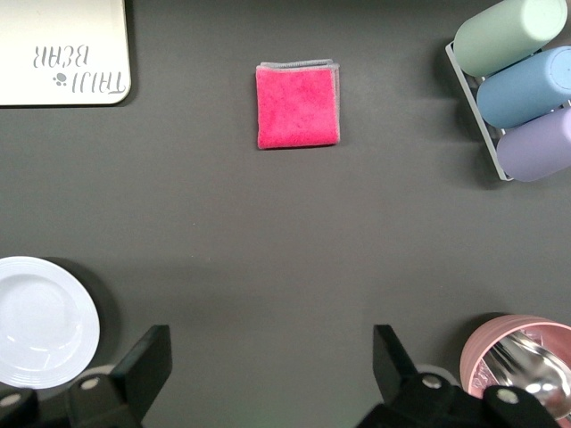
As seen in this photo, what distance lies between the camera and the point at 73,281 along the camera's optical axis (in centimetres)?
51.9

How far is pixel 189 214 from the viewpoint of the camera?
1.766ft

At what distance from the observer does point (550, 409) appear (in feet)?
1.672

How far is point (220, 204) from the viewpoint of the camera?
0.536 metres

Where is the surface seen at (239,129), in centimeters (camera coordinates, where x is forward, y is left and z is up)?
(51.8, 7.3, 12.8)

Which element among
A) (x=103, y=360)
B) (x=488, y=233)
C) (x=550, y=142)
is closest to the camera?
(x=550, y=142)

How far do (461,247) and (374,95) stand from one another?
10.79 inches

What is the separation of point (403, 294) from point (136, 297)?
43.4 centimetres

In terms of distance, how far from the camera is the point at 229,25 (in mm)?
497

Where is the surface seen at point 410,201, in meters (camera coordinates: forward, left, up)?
(0.534, -0.190, 0.022)

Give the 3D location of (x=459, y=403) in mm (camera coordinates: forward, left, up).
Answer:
(100, -50, -55)

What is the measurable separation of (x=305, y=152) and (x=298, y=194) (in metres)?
0.066

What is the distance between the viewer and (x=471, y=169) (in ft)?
1.727

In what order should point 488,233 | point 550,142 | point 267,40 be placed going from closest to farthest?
point 550,142 < point 267,40 < point 488,233

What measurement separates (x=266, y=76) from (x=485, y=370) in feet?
1.849

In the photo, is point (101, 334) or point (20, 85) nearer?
point (20, 85)

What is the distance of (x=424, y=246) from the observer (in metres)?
0.545

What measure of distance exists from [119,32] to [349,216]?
43.5 cm

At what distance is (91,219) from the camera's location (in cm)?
54.1

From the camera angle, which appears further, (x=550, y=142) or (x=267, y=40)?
(x=267, y=40)

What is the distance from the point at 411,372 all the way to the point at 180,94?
1.645 ft

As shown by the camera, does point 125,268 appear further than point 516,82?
Yes

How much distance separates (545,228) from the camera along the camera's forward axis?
1.772 ft
